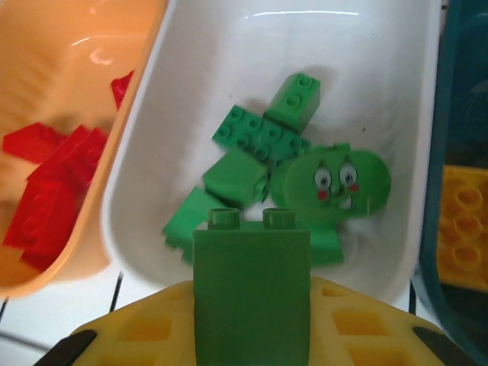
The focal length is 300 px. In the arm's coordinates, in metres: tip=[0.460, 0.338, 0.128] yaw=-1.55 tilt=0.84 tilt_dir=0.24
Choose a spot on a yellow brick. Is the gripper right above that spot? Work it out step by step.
Yellow brick: pixel (465, 228)
Going straight down, the gripper lands at: (250, 297)
Error right in the picture ≈ 0.101 m
Error up in the picture ≈ 0.033 m
Picture right, in the arm's axes = (cos(yaw), sin(yaw)) = (cos(-1.55), sin(-1.55)) = (0.021, -1.000)
Picture up, in the arm's axes = (-sin(yaw), cos(yaw)) = (1.000, 0.021)
Move = error right × picture right + error up × picture up = 0.101 × (0.021, -1.000) + 0.033 × (1.000, 0.021) = (0.035, -0.100) m
New position = tip + move = (0.460, 0.338) + (0.035, -0.100) = (0.495, 0.238) m
Length of the move = √(0.035² + (-0.100)²) = 0.106 m
Lined up (within 0.02 m)? 0.106 ≥ 0.02, so no
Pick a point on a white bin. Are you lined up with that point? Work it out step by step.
White bin: pixel (344, 61)
Going straight down, the gripper lands at: (250, 297)
Error right in the picture ≈ 0.054 m
Error up in the picture ≈ 0.168 m
Picture right, in the arm's axes = (cos(yaw), sin(yaw)) = (cos(-1.55), sin(-1.55)) = (0.021, -1.000)
Picture up, in the arm's axes = (-sin(yaw), cos(yaw)) = (1.000, 0.021)
Move = error right × picture right + error up × picture up = 0.054 × (0.021, -1.000) + 0.168 × (1.000, 0.021) = (0.169, -0.050) m
New position = tip + move = (0.460, 0.338) + (0.169, -0.050) = (0.629, 0.288) m
Length of the move = √(0.169² + (-0.050)²) = 0.176 m
Lined up (within 0.02 m)? 0.176 ≥ 0.02, so no
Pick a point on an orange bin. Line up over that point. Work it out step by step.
Orange bin: pixel (126, 99)
Going straight down, the gripper lands at: (250, 297)
Error right in the picture ≈ -0.086 m
Error up in the picture ≈ 0.116 m
Picture right, in the arm's axes = (cos(yaw), sin(yaw)) = (cos(-1.55), sin(-1.55)) = (0.021, -1.000)
Picture up, in the arm's axes = (-sin(yaw), cos(yaw)) = (1.000, 0.021)
Move = error right × picture right + error up × picture up = -0.086 × (0.021, -1.000) + 0.116 × (1.000, 0.021) = (0.114, 0.088) m
New position = tip + move = (0.460, 0.338) + (0.114, 0.088) = (0.574, 0.426) m
Length of the move = √(0.114² + 0.088²) = 0.144 m
Already lined up (within 0.02 m)? 0.144 ≥ 0.02, so no
